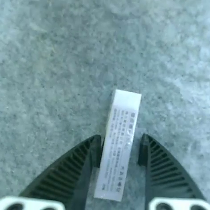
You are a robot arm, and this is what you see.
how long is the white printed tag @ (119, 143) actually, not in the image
6.5 cm
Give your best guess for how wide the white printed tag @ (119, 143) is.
1.6 cm
